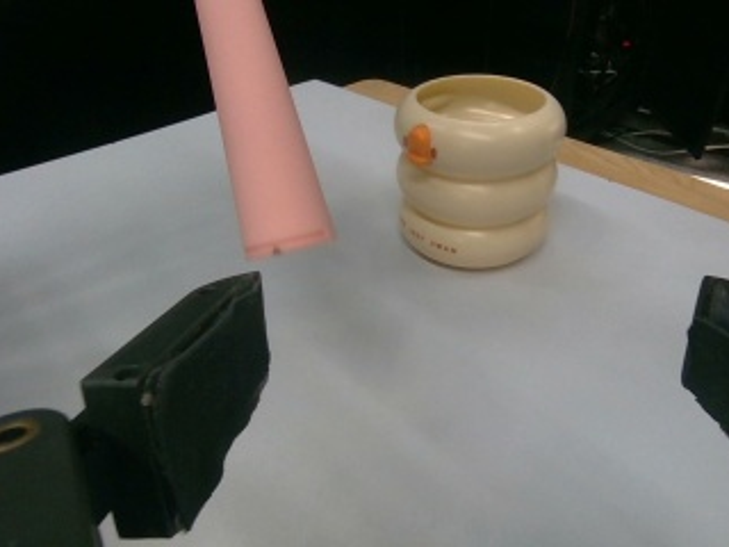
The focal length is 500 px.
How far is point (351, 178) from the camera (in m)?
0.423
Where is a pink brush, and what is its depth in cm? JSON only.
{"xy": [283, 213], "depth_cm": 14.1}
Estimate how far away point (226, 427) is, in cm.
7.8
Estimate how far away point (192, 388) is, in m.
0.069
